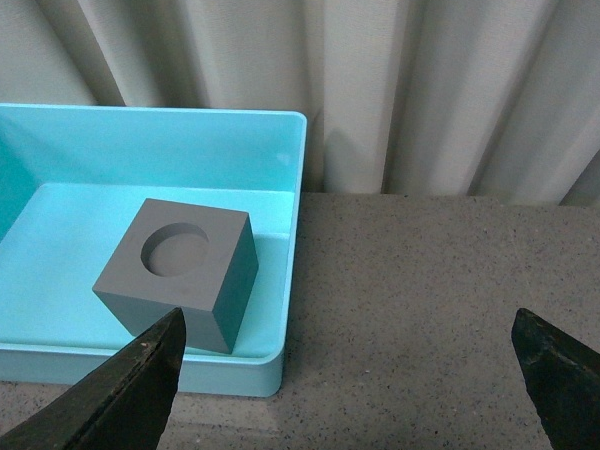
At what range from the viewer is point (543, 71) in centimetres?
37.1

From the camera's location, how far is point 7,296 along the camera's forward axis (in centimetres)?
37.2

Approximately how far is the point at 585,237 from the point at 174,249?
15.87 inches

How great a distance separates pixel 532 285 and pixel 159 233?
1.105ft

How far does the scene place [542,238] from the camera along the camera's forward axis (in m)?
0.402

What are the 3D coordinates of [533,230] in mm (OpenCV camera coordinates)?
(244, 6, 408)

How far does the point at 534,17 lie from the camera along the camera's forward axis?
296mm

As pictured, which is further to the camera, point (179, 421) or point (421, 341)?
point (421, 341)

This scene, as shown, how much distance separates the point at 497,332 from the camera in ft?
1.107

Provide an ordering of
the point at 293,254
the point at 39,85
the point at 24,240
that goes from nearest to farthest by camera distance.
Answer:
the point at 293,254 → the point at 39,85 → the point at 24,240

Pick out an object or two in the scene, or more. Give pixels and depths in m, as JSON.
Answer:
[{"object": "pale pleated curtain", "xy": [387, 86], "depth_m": 0.347}, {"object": "round-recess cube", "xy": [177, 275], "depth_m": 0.296}]

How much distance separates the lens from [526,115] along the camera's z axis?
408mm

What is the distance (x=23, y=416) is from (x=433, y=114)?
442 mm

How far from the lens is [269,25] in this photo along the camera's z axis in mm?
336

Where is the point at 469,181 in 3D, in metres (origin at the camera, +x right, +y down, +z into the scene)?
(0.189, -0.049, 0.440)

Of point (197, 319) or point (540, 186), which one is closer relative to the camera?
point (197, 319)

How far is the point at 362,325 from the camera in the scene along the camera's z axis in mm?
345

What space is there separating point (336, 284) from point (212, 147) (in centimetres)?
18.6
